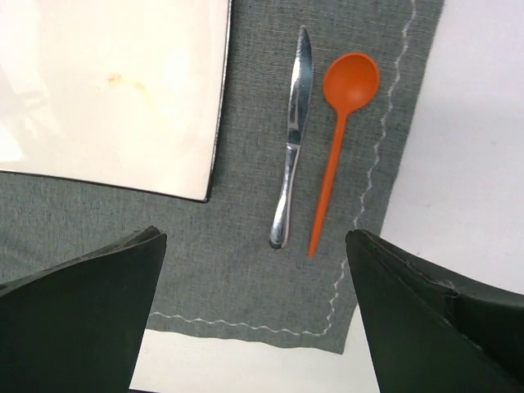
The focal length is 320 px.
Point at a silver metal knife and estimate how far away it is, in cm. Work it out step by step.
Position in the image: (293, 139)
Endpoints: (278, 248), (308, 34)
Size in the image = sqrt((308 - 278)**2 + (248 - 34)**2) = 216 px
Real size ~ 18.0 cm
Distance = focal length * real size / size in the image = 320 * 18.0 / 216 = 26.7 cm
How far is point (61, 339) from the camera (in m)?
0.073
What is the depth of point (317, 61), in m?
0.248
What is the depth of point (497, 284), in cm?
29.7
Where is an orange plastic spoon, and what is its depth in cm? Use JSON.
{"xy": [348, 90], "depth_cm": 24.6}
